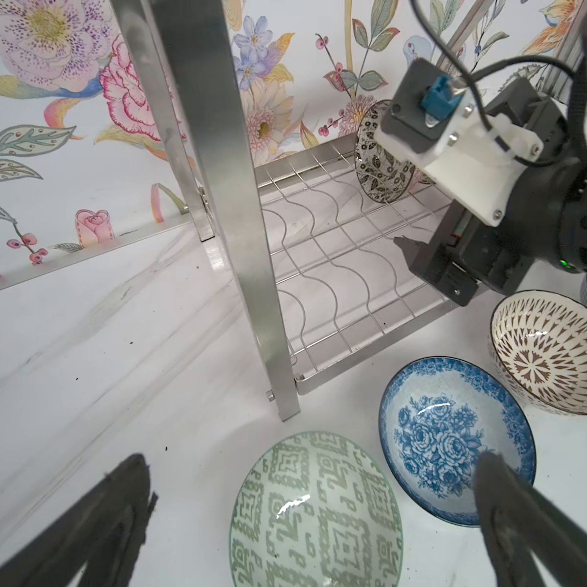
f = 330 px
To tow the blue floral bowl at x=452, y=436 toward the nearer side edge of the picture, do you pull it right?
yes
Imagine wiping the image blank with a sideways stroke beginning at the right border. Does the brown lattice bowl at x=560, y=350 vanish ahead of the centre point?
yes
Does the right side of the frame lie nearer to the blue floral bowl at x=452, y=436 than the left side does?
yes
